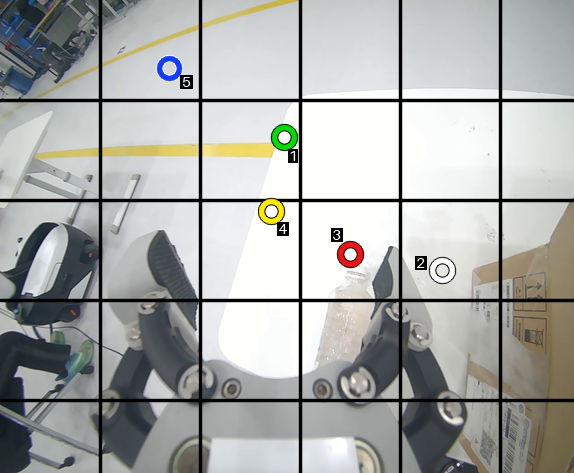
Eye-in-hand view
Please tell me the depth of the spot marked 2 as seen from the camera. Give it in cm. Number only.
31.8
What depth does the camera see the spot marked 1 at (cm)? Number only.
47.9
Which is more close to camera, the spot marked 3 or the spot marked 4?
spot marked 3
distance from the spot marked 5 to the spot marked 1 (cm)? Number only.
228.0
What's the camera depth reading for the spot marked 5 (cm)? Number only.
193.8
